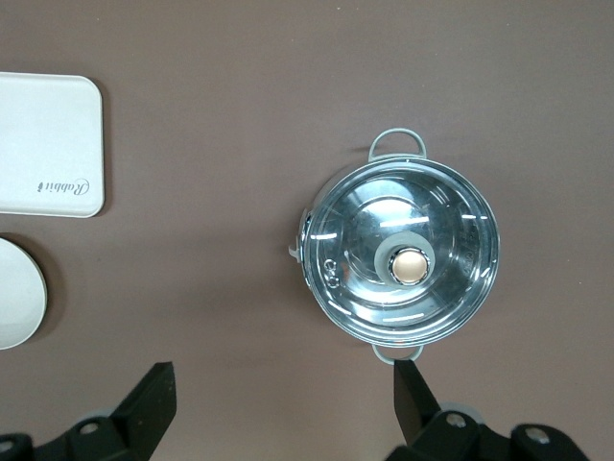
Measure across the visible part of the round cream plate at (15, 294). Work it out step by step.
True size ≈ 15.8 cm
Edges: (23, 251), (23, 342)
Size in pixels = 342 - 251 = 91 px
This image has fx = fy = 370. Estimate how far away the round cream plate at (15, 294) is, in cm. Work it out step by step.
Distance from the camera = focal length * true size / size in pixels = 370 * 15.8 / 91 = 64.2 cm
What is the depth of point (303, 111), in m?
0.568
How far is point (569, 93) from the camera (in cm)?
54.6
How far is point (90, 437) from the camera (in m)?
0.099
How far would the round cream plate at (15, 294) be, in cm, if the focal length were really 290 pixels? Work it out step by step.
Distance from the camera = focal length * true size / size in pixels = 290 * 15.8 / 91 = 50.4 cm
